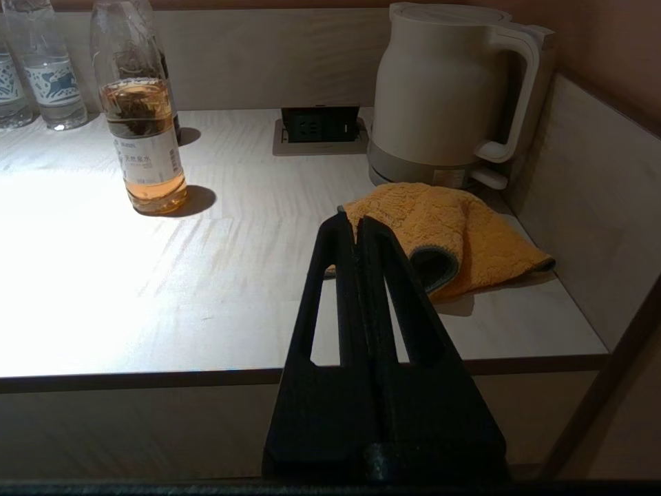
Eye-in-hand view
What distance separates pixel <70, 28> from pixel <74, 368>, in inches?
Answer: roughly 22 inches
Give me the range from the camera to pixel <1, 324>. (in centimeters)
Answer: It's about 36 centimeters away.
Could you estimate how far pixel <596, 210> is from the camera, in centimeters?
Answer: Around 35 centimeters.
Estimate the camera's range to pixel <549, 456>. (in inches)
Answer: Around 16 inches.
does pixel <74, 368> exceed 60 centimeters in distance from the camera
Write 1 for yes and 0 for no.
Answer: 0
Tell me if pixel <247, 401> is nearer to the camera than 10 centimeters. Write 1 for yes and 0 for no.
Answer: 0
